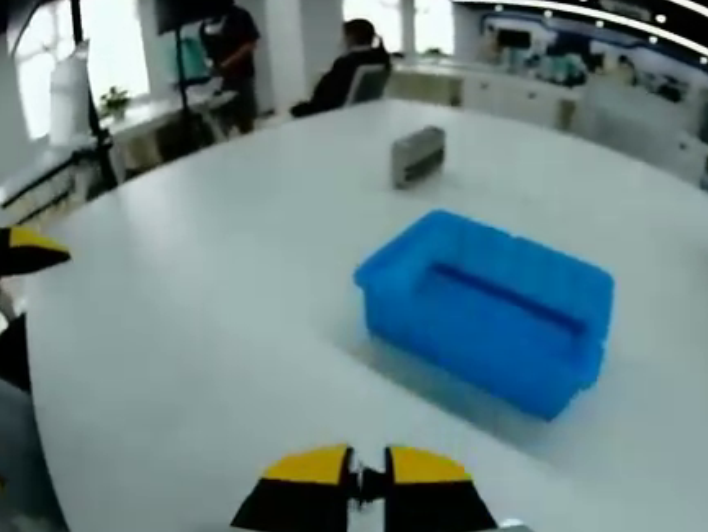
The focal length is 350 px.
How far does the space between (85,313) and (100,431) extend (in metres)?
0.164

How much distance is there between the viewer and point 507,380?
0.188 meters

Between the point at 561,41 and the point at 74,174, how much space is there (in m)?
5.440

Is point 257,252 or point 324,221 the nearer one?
point 257,252

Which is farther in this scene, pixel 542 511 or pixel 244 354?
pixel 244 354

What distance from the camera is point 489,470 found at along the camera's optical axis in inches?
6.41

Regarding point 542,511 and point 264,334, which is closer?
point 542,511

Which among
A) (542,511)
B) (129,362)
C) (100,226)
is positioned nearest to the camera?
(542,511)

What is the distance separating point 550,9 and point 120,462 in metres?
5.964

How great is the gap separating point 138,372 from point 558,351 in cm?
33.1

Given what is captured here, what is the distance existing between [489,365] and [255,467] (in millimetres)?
153

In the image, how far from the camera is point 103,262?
1.208 ft

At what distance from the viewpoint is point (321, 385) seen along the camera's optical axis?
0.730 ft

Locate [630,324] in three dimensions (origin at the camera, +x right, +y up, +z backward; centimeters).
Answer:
(25.1, -5.2, -23.8)

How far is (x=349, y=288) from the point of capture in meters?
0.304

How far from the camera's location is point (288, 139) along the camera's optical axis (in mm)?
730

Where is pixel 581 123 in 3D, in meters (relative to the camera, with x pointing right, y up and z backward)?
(0.929, 0.596, -1.114)

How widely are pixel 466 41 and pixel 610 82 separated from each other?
15.235 ft

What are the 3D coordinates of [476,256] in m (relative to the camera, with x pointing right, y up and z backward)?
(0.107, 0.009, -0.290)

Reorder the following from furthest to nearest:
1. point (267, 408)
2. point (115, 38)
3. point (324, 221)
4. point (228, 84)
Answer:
point (115, 38) → point (228, 84) → point (324, 221) → point (267, 408)

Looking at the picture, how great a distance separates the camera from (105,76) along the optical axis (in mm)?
2647

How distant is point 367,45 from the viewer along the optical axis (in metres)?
1.441

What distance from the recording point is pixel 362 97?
158.5 centimetres
